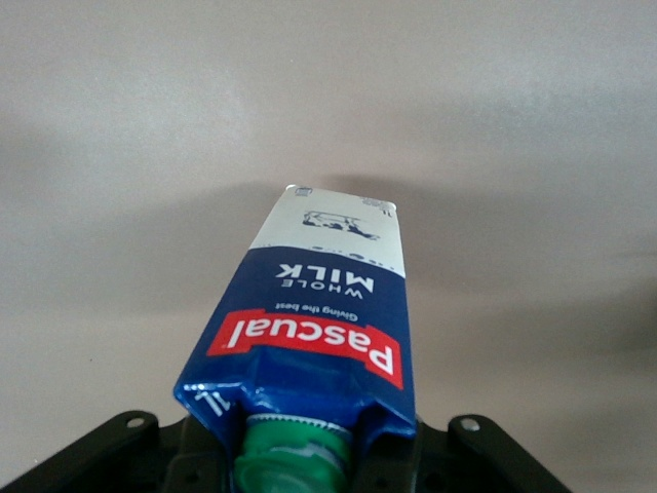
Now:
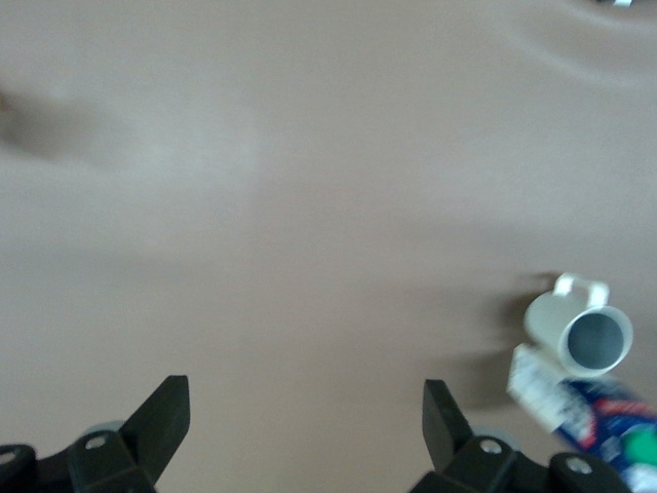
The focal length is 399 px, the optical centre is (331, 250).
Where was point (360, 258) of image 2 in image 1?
[432, 271]
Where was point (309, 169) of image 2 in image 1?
[337, 151]
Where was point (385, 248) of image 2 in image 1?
[468, 250]
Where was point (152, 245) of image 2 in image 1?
[126, 301]
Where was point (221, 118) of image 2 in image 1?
[181, 91]
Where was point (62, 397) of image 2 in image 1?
out of view
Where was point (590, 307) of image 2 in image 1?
out of view
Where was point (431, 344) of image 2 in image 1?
[543, 369]
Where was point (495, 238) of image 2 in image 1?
[637, 210]
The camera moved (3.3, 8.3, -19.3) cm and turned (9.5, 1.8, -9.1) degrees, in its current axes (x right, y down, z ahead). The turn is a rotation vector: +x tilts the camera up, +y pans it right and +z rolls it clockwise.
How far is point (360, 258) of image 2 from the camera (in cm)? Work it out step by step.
Match in image 1: (432, 271)
Lens distortion: small
With the camera's turn undone = (432, 271) rotated by (-9.5, -1.8, 9.1) degrees = (411, 353)
Parallax in y = 353 - 258 = 95 px
Pixels from centre = 353 - 250 = 103 px
Depth = (focal length * move down - pixels from centre * move ahead) / parallax = (399 * 8.3 - 103 * (-19.3)) / 95 = (3311.7 - (-1987.9)) / 95 = 5299.6 / 95 = 55.8 cm
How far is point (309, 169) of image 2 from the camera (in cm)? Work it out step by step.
Match in image 1: (337, 151)
Lens distortion: small
With the camera's turn undone = (337, 151) rotated by (-9.5, -1.8, 9.1) degrees = (334, 220)
Parallax in y = 220 - 169 = 51 px
Pixels from centre = 220 - 250 = -30 px
Depth = (focal length * move down - pixels from centre * move ahead) / parallax = (399 * 8.3 - (-30) * (-19.3)) / 51 = (3311.7 - 579) / 51 = 2732.7 / 51 = 53.6 cm
